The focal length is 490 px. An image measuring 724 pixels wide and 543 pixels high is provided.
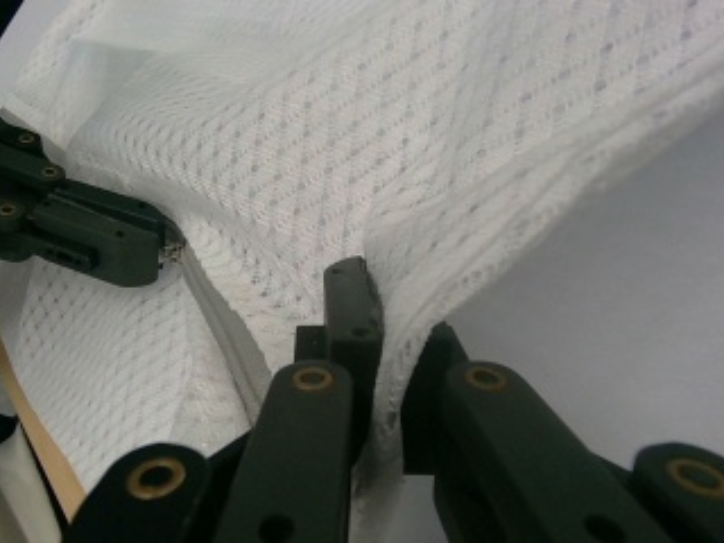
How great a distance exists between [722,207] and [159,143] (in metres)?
0.181

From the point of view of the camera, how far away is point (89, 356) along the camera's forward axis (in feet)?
0.625

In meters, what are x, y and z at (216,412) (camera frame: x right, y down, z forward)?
(-0.046, 0.045, 0.151)

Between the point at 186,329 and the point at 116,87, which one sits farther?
the point at 116,87

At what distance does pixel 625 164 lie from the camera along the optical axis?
0.109 metres

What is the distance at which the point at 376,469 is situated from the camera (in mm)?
81

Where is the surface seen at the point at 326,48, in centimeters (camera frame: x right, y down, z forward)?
(-1.3, -8.3, 18.1)

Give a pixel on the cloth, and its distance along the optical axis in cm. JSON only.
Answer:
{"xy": [415, 136], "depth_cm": 15.0}

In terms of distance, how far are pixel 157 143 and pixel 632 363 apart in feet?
0.576

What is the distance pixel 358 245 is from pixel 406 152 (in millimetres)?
31

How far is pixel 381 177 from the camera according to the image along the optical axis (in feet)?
0.494

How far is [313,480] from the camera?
52 millimetres

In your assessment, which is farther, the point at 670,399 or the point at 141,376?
the point at 141,376

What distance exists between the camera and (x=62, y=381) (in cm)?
19.5

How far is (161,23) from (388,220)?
0.677 ft

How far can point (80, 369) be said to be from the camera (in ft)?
0.626

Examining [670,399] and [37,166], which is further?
[37,166]

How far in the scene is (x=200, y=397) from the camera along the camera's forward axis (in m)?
0.156
